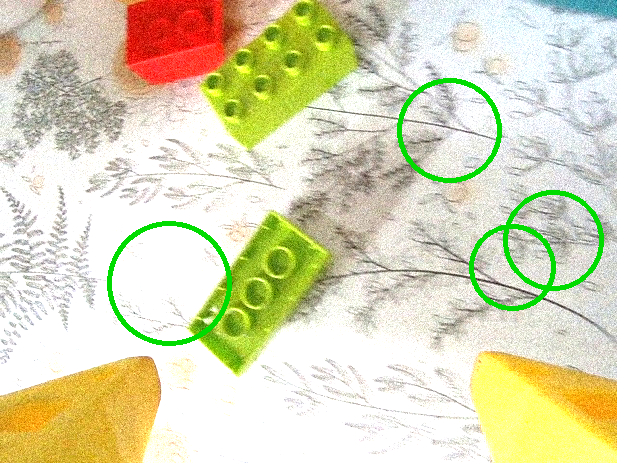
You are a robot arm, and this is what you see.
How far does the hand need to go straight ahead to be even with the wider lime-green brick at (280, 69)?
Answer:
About 102 millimetres
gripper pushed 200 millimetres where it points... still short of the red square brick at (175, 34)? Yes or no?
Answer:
No
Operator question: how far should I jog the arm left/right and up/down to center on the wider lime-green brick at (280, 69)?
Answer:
Left: 14 millimetres; up: 66 millimetres
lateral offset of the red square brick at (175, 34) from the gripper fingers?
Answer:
Left: 62 millimetres
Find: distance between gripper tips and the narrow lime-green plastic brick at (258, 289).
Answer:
About 70 millimetres
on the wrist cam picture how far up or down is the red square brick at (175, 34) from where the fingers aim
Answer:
Up: 81 millimetres
